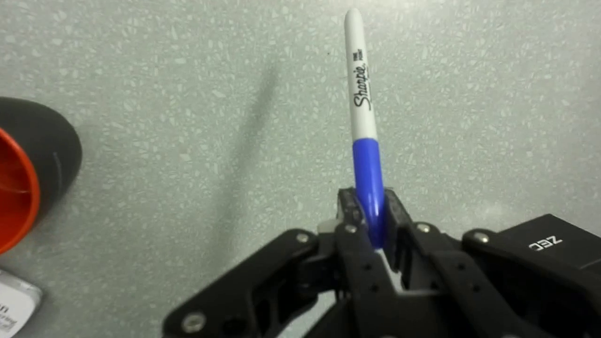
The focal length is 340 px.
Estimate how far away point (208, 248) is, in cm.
29.9
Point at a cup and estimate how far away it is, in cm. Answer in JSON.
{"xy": [40, 146], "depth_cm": 18.8}
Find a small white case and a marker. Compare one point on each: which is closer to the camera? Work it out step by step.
Small white case: pixel (19, 294), depth ≈ 26.6 cm
Marker: pixel (366, 148), depth ≈ 17.2 cm
Depths: 17.2 < 26.6
Closer: marker
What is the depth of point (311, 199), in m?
0.305
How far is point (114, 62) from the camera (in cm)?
24.8
